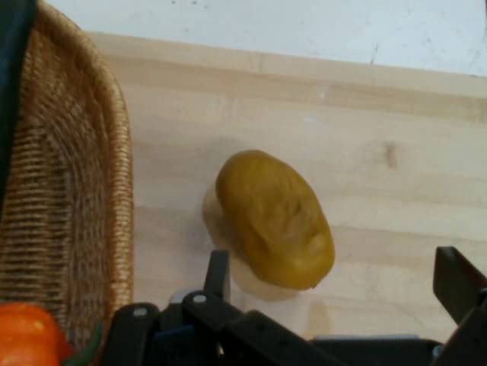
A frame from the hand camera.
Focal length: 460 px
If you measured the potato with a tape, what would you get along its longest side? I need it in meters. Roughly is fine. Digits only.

0.09

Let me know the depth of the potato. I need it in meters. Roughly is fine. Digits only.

0.26

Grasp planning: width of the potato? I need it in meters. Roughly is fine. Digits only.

0.05

